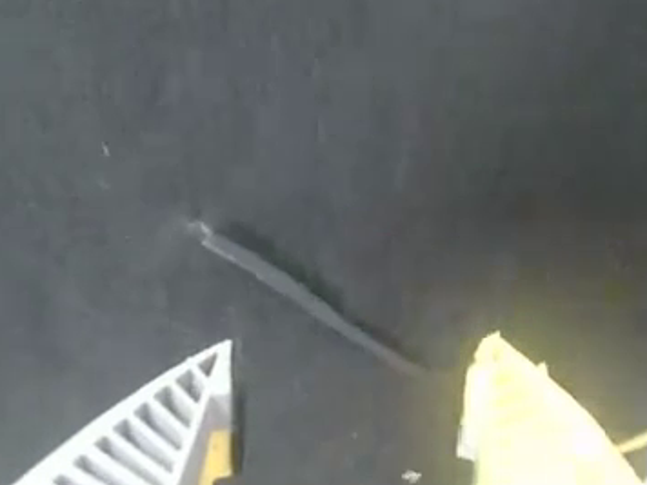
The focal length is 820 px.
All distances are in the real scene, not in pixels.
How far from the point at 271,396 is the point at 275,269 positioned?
0.113 ft

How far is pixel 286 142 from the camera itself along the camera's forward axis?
0.735ft

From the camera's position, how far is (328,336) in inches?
8.82

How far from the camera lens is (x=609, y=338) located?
8.87 inches

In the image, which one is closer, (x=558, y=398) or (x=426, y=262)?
(x=558, y=398)

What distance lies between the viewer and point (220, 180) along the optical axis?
224 mm

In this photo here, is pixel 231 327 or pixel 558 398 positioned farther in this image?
pixel 231 327

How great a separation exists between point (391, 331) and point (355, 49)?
7.7 centimetres

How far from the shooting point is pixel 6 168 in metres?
0.223

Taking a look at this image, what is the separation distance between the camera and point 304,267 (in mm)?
224

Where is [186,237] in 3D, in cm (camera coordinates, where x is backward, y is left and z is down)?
(-22.4, 3.7, -0.1)

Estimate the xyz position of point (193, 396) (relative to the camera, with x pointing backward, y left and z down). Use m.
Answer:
(-0.120, 0.019, 0.022)

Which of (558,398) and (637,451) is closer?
(558,398)

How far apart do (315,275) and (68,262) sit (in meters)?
0.067

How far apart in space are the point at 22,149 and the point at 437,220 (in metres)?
0.114

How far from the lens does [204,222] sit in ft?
0.734

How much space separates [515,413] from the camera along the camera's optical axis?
0.107 meters

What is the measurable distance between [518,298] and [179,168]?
99mm

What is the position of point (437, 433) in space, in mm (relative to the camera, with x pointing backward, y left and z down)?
(-224, -31, 52)

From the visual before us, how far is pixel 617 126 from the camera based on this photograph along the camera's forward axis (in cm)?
22.5

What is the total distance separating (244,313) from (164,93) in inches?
2.49
